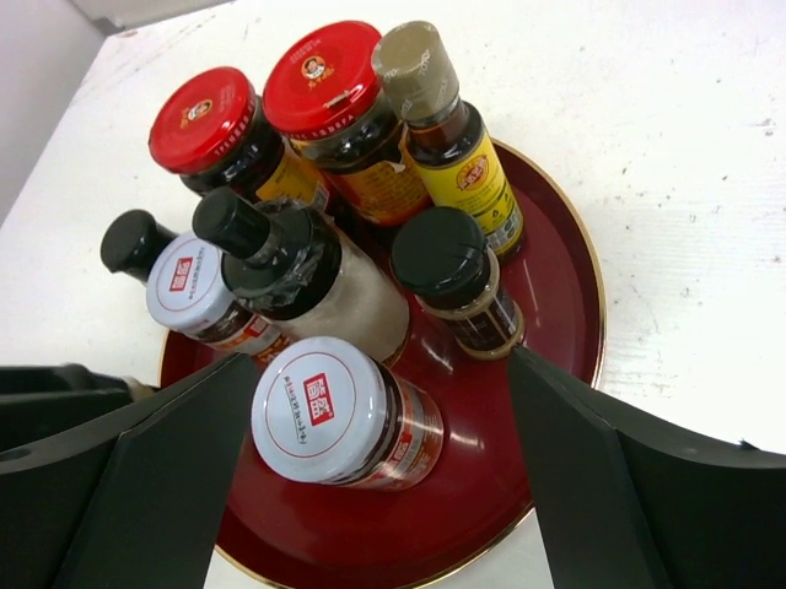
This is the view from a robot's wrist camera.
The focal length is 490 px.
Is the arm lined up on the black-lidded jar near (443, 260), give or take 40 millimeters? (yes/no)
Yes
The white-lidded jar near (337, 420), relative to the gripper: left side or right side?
Left
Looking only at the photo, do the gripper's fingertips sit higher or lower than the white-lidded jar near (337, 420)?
Higher
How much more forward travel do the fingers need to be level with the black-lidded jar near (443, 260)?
5.5 centimeters
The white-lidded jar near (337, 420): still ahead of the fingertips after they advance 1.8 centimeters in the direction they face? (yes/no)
No
